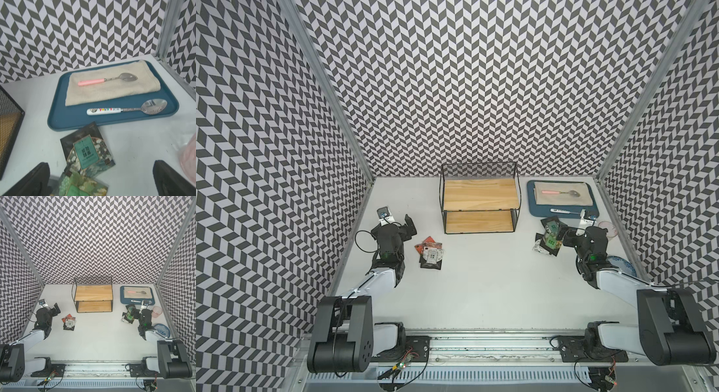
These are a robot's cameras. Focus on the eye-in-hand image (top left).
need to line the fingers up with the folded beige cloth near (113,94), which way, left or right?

Going by the photo, right.

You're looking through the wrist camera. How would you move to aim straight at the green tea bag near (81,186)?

2.0 centimeters to the left and 10.4 centimeters down to line up with the green tea bag near (81,186).

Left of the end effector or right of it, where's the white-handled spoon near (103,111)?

That's right.

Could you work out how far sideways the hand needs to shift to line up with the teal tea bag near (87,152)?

1.3 centimeters to the left or so.

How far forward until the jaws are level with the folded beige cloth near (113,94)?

22.0 centimeters or so.

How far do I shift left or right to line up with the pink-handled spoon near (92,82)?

0.2 centimeters to the left to line up with the pink-handled spoon near (92,82).

